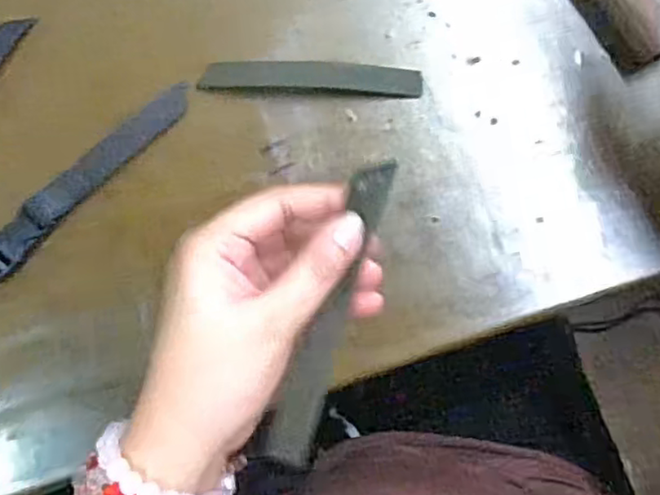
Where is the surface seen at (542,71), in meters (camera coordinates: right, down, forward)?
(0.127, -0.106, 0.383)

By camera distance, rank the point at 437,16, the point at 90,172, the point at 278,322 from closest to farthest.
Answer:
the point at 278,322
the point at 90,172
the point at 437,16

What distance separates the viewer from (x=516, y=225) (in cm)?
37.1

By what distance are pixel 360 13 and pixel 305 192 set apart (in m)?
0.168

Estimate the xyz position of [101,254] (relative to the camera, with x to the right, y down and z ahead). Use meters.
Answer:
(-0.126, 0.004, 0.350)

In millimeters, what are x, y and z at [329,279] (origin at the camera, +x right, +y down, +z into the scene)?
(-1, 12, 254)

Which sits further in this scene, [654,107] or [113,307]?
[654,107]

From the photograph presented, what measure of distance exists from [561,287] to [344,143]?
0.475ft

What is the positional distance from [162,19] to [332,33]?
0.103m

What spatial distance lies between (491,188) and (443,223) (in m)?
0.036

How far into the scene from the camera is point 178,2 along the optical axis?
375 millimetres

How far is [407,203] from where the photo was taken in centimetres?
36.7

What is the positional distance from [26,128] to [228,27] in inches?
5.15

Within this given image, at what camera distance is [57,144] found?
0.354 m

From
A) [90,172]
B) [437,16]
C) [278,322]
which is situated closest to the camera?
[278,322]

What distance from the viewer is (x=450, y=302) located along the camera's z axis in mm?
361

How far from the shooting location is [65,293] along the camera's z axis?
34.6cm

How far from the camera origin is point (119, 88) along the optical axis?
362 mm

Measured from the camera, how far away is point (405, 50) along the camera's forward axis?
381mm

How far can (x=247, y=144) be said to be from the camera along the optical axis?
14.34 inches

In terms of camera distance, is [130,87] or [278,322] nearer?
[278,322]

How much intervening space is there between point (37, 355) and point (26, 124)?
0.422 ft
